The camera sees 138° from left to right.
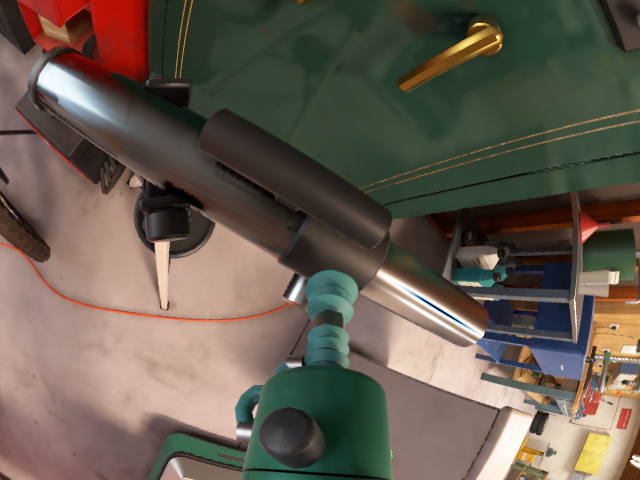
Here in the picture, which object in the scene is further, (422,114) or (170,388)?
(170,388)

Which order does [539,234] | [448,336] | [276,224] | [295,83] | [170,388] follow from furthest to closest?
[539,234] → [170,388] → [295,83] → [448,336] → [276,224]

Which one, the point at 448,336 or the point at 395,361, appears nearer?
the point at 448,336

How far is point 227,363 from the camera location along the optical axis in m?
0.82

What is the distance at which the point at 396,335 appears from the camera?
121.5 cm

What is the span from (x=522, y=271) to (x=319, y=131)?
4.272 feet

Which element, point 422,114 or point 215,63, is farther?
point 215,63

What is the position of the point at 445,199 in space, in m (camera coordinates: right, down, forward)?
(0.240, -0.078, 0.464)

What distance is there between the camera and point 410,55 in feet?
0.83

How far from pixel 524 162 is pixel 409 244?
101.9 cm

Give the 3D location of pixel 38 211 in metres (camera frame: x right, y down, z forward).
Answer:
(-0.926, -0.094, 0.511)

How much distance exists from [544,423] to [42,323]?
22.654 ft

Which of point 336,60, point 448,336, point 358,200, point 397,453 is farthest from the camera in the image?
point 397,453

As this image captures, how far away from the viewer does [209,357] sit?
2.593 feet

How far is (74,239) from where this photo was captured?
0.59 m

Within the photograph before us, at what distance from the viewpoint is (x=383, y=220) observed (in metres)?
0.11

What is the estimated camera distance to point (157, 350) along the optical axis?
704mm

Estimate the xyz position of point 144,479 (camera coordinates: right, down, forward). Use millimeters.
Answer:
(-700, 956, 571)

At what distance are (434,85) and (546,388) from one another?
2.18 m

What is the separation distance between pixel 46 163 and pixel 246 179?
3.274 feet

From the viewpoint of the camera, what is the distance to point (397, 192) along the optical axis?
1.704 feet

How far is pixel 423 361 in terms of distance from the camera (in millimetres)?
1320

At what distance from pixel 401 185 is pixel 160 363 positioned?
2.910ft
